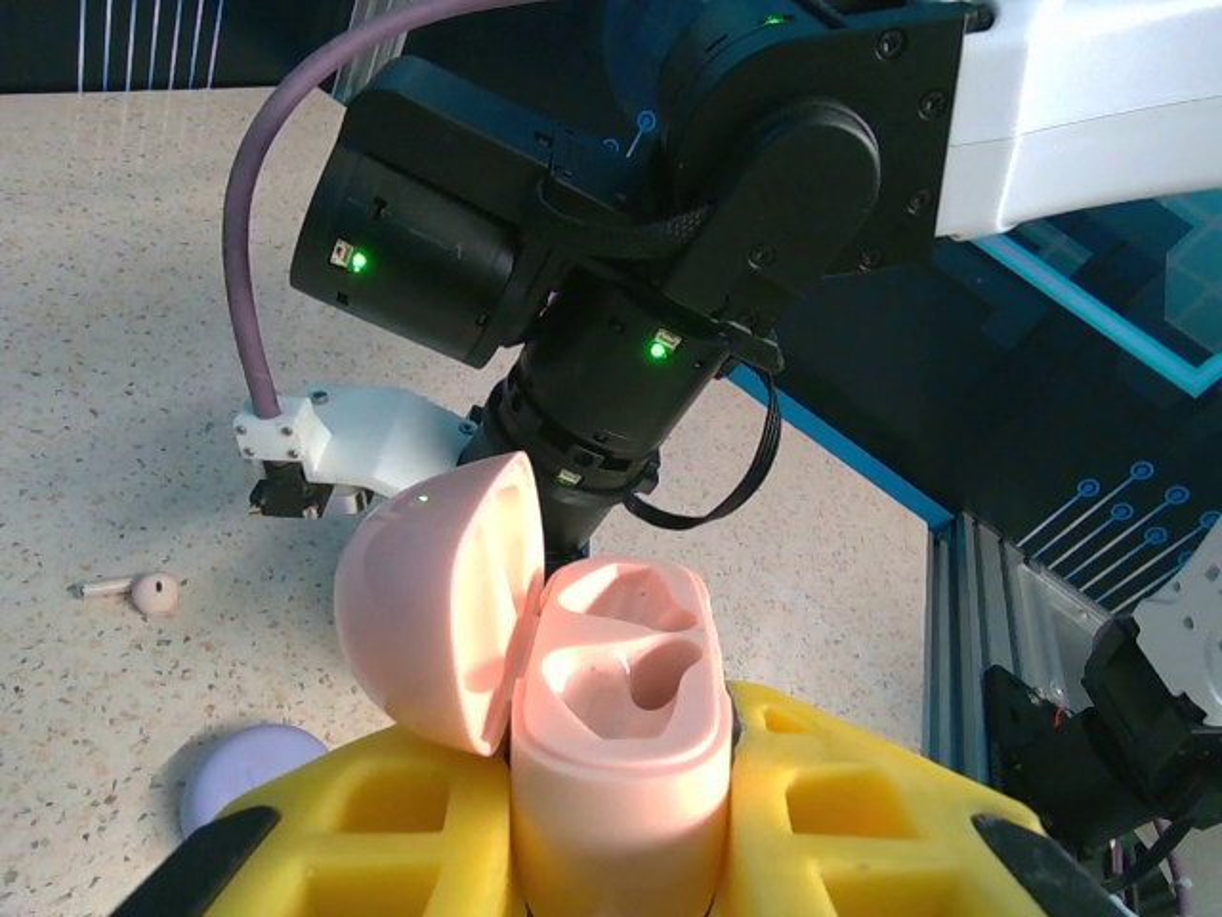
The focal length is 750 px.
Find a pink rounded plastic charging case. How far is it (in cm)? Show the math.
Position in the image: (621, 717)
Endpoints: (420, 486), (717, 880)
Span in pixels = √((717 − 420)² + (880 − 486)²) = 493 px
Real span ≈ 4.6 cm
Distance = focal length × real span / span in pixels = 750 × 4.6 / 493 = 7.0 cm
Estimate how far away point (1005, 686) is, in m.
0.52
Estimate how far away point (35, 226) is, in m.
0.40
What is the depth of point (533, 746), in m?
0.06
